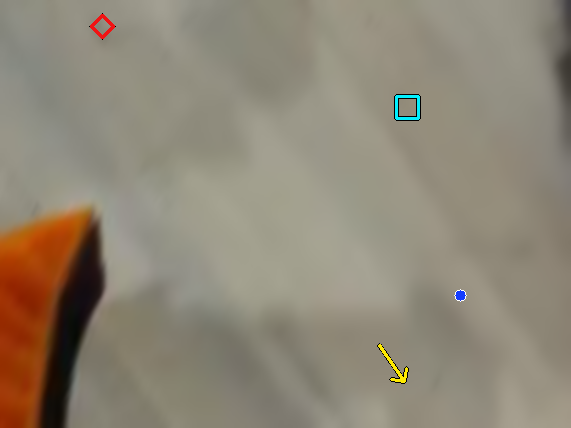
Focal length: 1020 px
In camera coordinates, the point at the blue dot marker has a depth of 43.2 cm.
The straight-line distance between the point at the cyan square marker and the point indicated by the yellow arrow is 11.6 cm.
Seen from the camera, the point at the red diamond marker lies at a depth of 41.4 cm.
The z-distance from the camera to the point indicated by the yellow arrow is 42.8 cm.
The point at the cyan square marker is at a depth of 43.1 cm.
